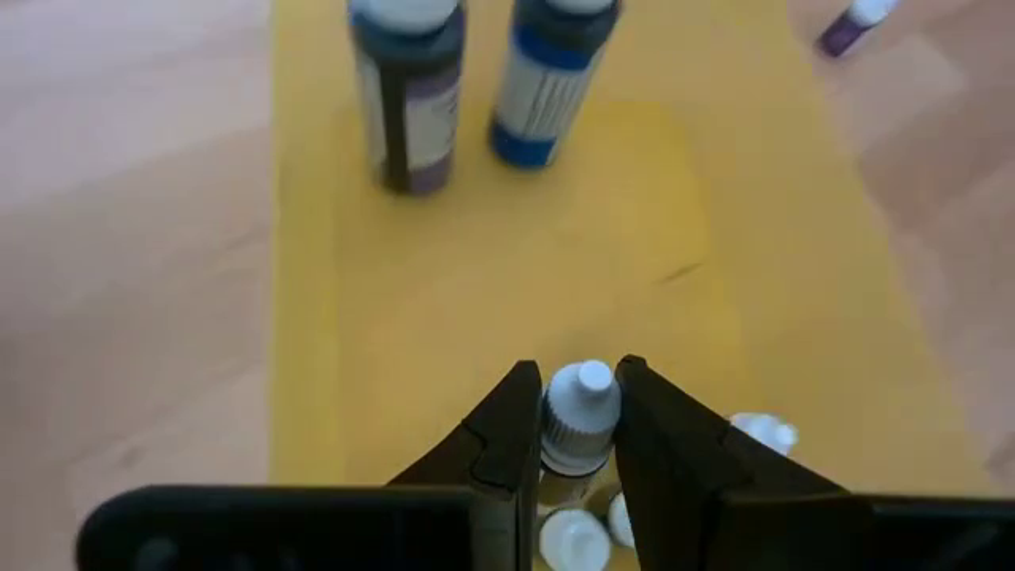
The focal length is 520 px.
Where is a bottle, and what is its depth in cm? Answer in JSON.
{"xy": [406, 30], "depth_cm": 13.8}
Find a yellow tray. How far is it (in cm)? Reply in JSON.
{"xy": [685, 251], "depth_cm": 23.3}
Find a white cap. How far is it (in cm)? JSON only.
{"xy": [582, 390], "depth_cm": 9.1}
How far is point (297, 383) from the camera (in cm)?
18.0
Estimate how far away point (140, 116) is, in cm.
20.8
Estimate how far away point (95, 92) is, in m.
0.208
